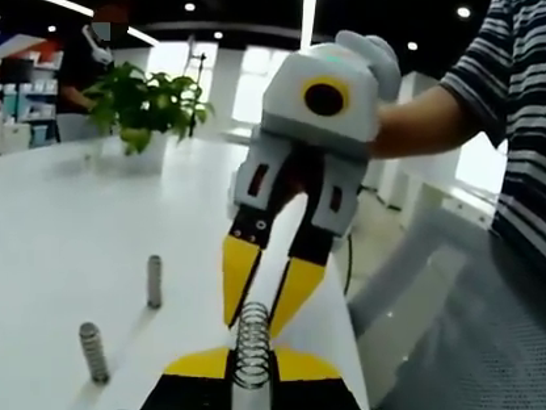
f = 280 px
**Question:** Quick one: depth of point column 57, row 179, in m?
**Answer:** ~0.562 m

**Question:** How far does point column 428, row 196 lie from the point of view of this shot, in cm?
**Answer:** ~340.7 cm

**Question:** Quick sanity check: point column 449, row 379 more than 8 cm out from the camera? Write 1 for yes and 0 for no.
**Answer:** 1

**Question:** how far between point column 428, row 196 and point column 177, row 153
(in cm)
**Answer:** ~340.6 cm

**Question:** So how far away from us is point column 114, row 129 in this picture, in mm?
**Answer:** ~684 mm

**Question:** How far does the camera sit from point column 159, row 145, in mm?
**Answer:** ~744 mm

